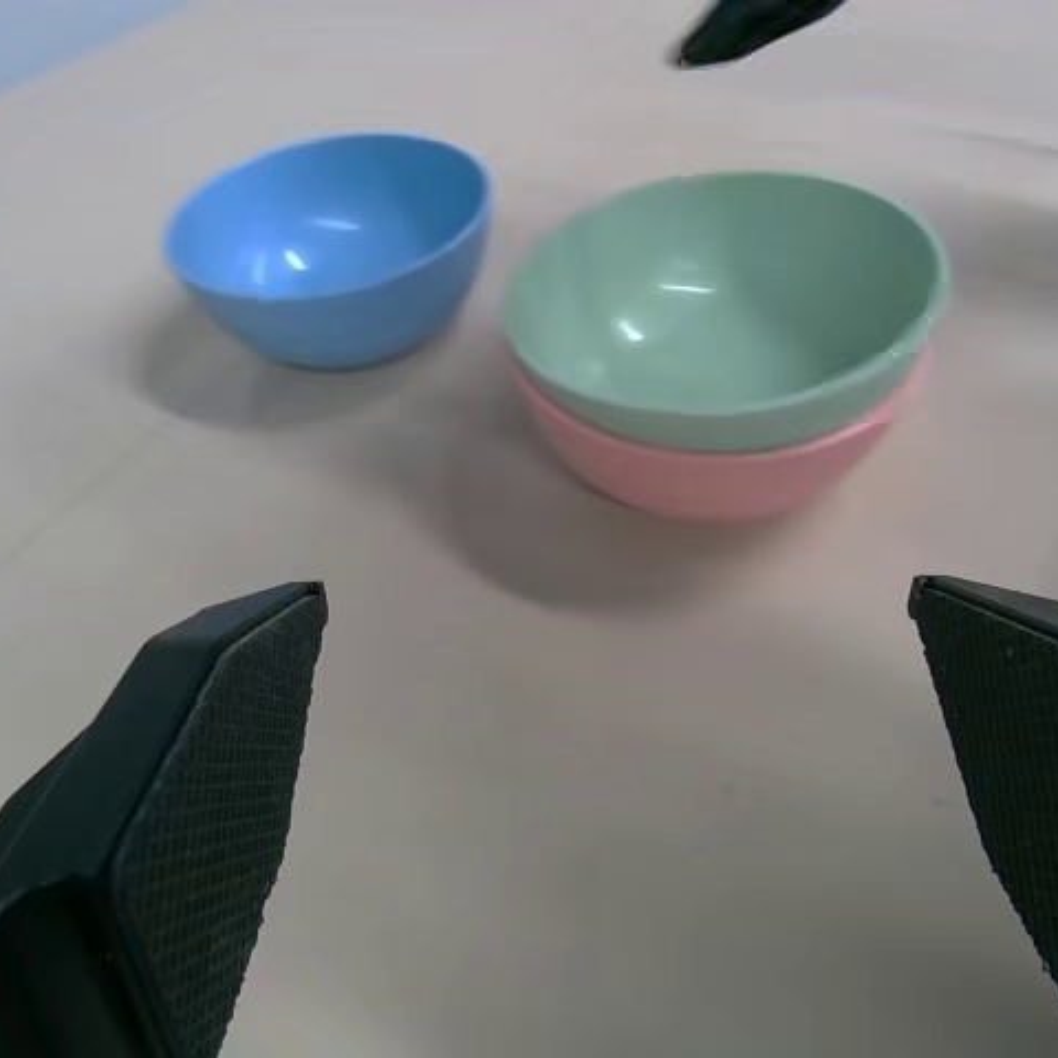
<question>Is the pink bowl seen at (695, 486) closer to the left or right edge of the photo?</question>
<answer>right</answer>
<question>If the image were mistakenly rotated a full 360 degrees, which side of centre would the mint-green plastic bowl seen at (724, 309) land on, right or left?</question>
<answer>right</answer>
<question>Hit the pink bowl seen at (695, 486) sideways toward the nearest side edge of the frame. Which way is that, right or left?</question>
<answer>right</answer>
